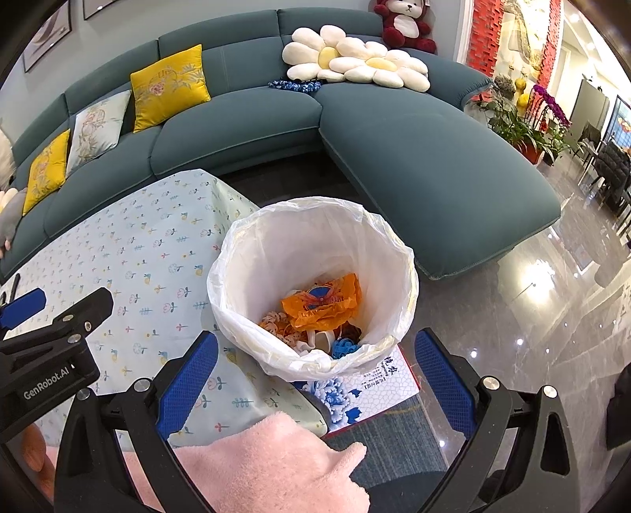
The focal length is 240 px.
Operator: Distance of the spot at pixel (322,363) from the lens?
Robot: 22.7 centimeters
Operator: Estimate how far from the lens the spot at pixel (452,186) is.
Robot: 48.6 centimeters
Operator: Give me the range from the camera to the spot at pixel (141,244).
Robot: 35.8 centimeters
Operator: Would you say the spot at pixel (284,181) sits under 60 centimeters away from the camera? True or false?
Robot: false
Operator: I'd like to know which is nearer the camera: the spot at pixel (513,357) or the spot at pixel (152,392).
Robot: the spot at pixel (152,392)
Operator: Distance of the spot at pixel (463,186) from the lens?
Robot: 48.8 centimeters
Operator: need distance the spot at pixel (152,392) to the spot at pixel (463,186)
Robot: 63.2 centimeters
